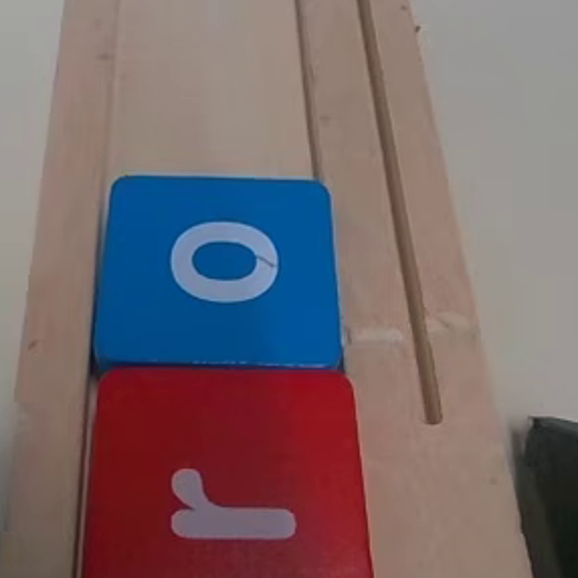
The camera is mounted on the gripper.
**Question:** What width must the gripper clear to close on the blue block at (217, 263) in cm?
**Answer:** 2.8 centimeters wide.

